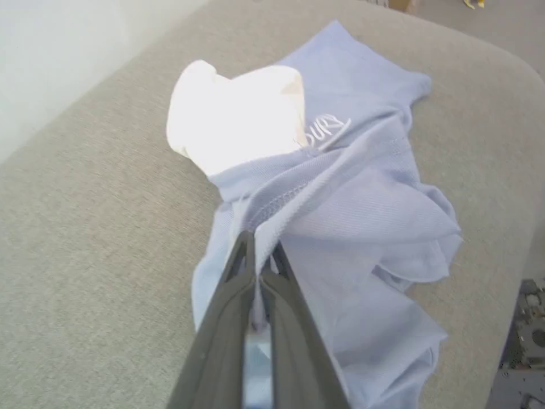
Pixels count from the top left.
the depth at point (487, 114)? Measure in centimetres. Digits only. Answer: 30
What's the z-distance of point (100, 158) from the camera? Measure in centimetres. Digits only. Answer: 27
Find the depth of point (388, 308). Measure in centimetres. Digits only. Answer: 17
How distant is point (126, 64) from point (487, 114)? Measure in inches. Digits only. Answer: 17
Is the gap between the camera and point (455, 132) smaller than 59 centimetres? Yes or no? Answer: Yes.
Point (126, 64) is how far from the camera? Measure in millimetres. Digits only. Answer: 358
